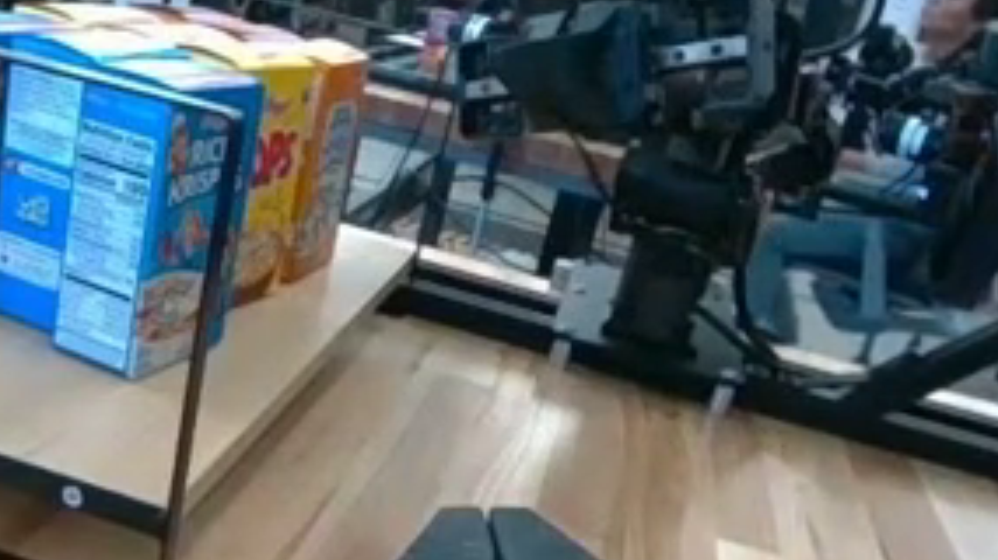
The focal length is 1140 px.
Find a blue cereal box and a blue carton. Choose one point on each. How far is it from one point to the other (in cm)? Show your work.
Blue cereal box: at (89, 47), depth ≈ 46.2 cm
Blue carton: at (152, 152), depth ≈ 43.6 cm
Offset across the image ≈ 5.7 cm
Depth offset = 46.2 - 43.6 = 2.6 cm
Distance = √(offset across the image² + depth offset²) = √(5.7² + 2.6²) = 6.3 cm
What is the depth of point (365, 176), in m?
2.04
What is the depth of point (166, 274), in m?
0.47
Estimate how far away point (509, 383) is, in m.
0.69
